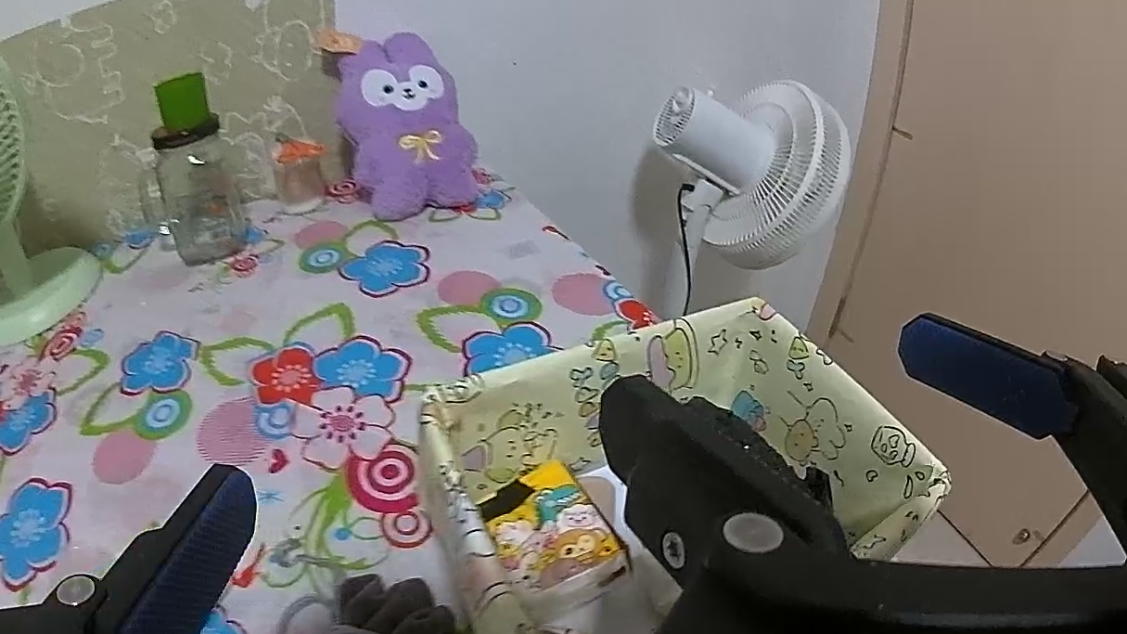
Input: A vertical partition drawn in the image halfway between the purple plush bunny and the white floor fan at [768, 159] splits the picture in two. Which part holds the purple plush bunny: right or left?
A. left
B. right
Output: A
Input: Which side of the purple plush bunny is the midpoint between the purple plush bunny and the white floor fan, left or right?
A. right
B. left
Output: A
